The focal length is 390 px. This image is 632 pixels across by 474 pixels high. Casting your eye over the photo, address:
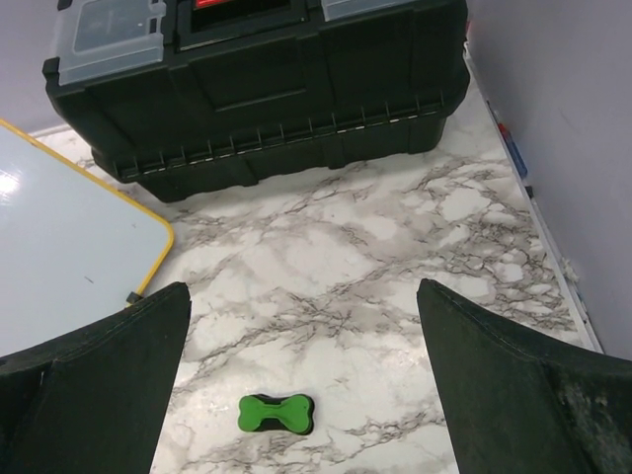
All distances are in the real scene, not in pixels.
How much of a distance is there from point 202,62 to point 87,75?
0.371 feet

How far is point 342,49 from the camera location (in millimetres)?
343

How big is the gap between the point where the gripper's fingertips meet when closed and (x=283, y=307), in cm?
31.3

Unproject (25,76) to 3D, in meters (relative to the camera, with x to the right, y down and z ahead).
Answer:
(-0.422, -0.234, 0.550)

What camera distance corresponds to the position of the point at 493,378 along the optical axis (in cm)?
8.8

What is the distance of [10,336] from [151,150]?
24.4cm

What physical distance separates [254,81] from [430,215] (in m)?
0.25

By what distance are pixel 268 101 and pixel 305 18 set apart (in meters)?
0.08

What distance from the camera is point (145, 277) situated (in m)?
0.47

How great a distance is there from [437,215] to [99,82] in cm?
38.1

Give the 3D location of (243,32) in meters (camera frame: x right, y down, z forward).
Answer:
(-0.067, -0.184, 0.341)

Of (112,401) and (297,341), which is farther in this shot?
(297,341)

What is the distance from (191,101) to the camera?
37.1 centimetres

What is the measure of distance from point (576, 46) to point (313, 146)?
10.74 inches

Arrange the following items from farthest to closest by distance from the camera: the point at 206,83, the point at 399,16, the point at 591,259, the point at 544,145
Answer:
the point at 544,145 > the point at 591,259 > the point at 206,83 > the point at 399,16

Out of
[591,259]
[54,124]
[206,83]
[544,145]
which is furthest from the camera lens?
[54,124]

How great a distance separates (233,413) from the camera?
418mm

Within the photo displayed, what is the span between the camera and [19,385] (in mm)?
66

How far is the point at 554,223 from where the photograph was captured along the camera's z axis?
0.44m

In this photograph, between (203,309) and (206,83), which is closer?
(206,83)

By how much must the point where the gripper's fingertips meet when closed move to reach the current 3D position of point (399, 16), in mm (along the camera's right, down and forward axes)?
(74, -207, 174)

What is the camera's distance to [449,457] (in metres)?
0.37

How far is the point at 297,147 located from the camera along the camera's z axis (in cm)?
42.2

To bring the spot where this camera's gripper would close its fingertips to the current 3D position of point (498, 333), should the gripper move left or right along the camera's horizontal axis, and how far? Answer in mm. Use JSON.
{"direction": "right", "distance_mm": 49}

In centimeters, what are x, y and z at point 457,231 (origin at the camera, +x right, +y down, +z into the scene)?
(16.3, -0.9, 45.5)

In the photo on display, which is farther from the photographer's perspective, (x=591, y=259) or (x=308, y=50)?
(x=591, y=259)

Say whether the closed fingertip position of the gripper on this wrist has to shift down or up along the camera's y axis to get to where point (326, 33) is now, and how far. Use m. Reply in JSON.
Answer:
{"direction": "up", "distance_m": 0.196}
